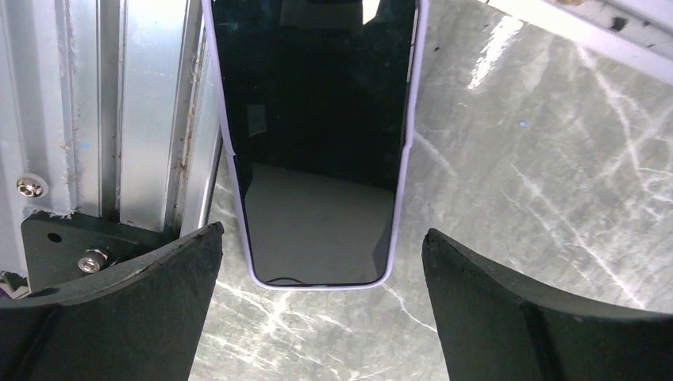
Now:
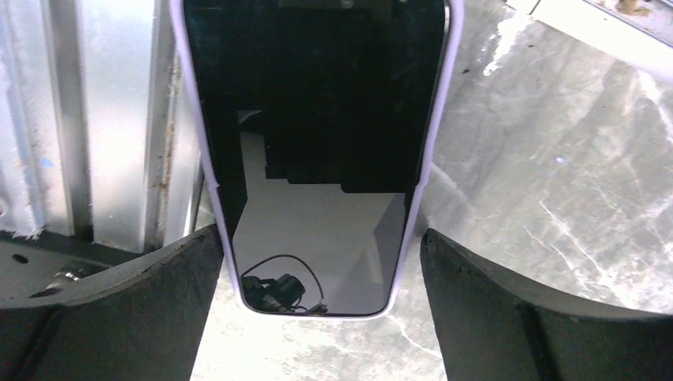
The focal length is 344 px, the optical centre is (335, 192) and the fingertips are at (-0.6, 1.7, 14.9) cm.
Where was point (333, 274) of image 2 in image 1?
[335, 241]
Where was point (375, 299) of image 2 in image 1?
[374, 266]
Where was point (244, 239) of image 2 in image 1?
[255, 209]
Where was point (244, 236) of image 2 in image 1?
[255, 205]
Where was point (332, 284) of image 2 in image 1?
[334, 252]
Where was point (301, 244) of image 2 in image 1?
[306, 213]
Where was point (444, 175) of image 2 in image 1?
[427, 143]
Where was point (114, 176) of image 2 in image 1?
[141, 160]
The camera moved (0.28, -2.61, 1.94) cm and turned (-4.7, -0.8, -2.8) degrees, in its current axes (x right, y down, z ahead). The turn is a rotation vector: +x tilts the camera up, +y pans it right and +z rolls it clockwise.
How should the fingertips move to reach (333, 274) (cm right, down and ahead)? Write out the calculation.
Same point in image 1: (335, 241)
Lens distortion: small
Corrected for the turn = (335, 241) rotated by (4.7, 0.8, 2.8) degrees = (338, 213)
Disparity in y = 213 - 274 = -61 px
Pixels from centre = 213 - 192 = 21 px
Depth = (focal length · move down - pixels from centre · move ahead) / disparity = (344 · (-2.61) - 21 · 1.94) / (-61) = (-897.84 - 40.74) / (-61) = -938.58 / (-61) = 15.4 cm
Right of the camera = (x - centre x) · depth / focal length = (333 - 335) · 15.4 / 344 = -0.1 cm
Down from the camera = (y - centre y) · depth / focal length = (274 - 192) · 15.4 / 344 = 3.7 cm
From the fingertips = (right, down, depth) - fingertips = (-0.1, 3.7, 15.4) - (-0.6, 1.7, 14.9) = (0.5, 2.0, 0.5) cm
Between the fingers? maybe
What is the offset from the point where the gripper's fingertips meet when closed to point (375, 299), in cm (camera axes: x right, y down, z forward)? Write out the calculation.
Same point in image 1: (374, 266)
Lens distortion: small
Corrected for the turn = (374, 266) rotated by (4.7, 0.8, 2.8) degrees = (375, 239)
Disparity in y = 239 - 299 = -60 px
Pixels from centre = 239 - 192 = 47 px
Depth = (focal length · move down - pixels from centre · move ahead) / disparity = (344 · (-2.61) - 47 · 1.94) / (-60) = (-897.84 - 91.18) / (-60) = -989.02 / (-60) = 16.5 cm
Right of the camera = (x - centre x) · depth / focal length = (375 - 335) · 16.5 / 344 = 1.9 cm
Down from the camera = (y - centre y) · depth / focal length = (299 - 192) · 16.5 / 344 = 5.1 cm
From the fingertips = (right, down, depth) - fingertips = (1.9, 5.1, 16.5) - (-0.6, 1.7, 14.9) = (2.5, 3.4, 1.6) cm
Between the fingers? no
